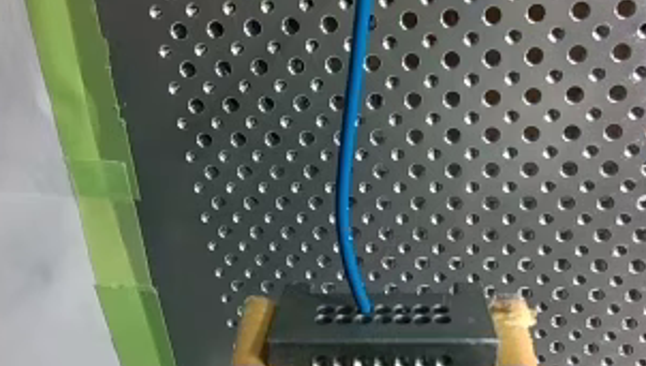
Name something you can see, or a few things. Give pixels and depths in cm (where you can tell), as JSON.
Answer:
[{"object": "green tape", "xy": [103, 178], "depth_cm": 38.9}, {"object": "black connector", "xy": [381, 324]}]

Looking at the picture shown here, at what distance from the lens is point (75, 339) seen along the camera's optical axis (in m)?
0.454

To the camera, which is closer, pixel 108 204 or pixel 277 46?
pixel 277 46

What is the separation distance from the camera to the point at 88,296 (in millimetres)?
435

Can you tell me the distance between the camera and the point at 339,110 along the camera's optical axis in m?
0.343

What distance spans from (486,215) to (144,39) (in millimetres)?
203

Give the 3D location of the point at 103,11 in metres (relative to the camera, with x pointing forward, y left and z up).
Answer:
(0.342, 0.109, 0.085)

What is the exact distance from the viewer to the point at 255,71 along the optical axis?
0.345m

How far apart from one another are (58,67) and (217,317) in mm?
179

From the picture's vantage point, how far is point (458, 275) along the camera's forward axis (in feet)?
1.231

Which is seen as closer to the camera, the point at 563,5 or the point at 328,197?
the point at 563,5

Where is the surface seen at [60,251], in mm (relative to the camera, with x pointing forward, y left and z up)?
(419, 164, -44)

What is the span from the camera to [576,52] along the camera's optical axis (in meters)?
0.306

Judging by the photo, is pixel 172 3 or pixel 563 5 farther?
pixel 172 3

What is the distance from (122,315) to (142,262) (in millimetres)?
48

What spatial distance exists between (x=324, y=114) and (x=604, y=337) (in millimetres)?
213

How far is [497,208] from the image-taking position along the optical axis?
35.0 cm

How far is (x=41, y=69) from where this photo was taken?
36.4 cm
